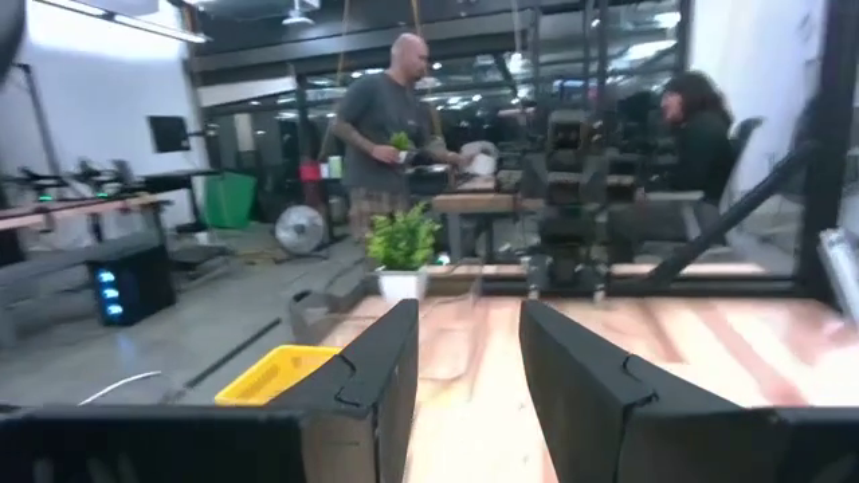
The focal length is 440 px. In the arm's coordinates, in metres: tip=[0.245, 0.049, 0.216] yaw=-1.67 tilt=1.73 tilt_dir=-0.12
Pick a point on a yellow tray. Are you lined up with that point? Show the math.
Yellow tray: pixel (287, 364)
Going straight down, the gripper lands: below the image
Error right in the image ≈ -0.197 m
Error up in the image ≈ 0.361 m
Image right, in the arm's axes = (cos(yaw), sin(yaw)) = (cos(-1.67), sin(-1.67)) = (-0.099, -0.995)
Image up, in the arm's axes = (-sin(yaw), cos(yaw)) = (0.995, -0.099)
Move = error right * image right + error up * image up = -0.197 * (-0.099, -0.995) + 0.361 * (0.995, -0.099) = (0.379, 0.160) m
New position = tip + move = (0.245, 0.049) + (0.379, 0.160) = (0.624, 0.209) m
Length of the move = sqrt(0.379^2 + 0.160^2) = 0.411 m
Lined up (within 0.02 m)? 0.411 >= 0.02, so no
